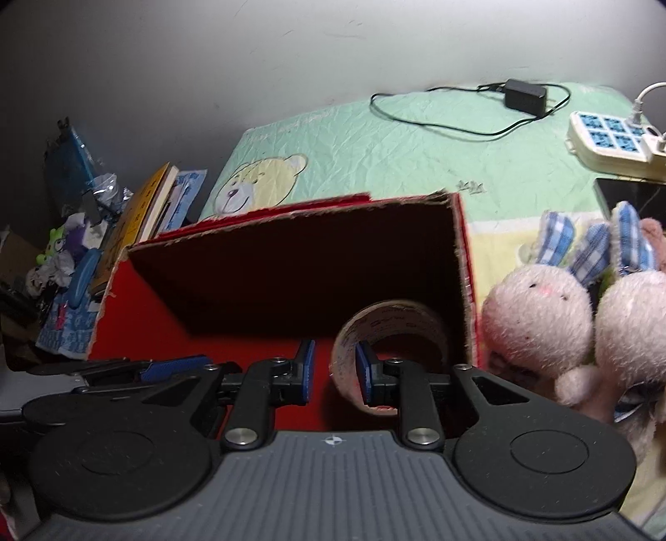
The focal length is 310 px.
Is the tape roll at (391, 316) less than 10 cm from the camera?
nope
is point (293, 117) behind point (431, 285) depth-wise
yep
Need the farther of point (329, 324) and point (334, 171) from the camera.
point (334, 171)
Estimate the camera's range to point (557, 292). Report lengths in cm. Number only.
15.2
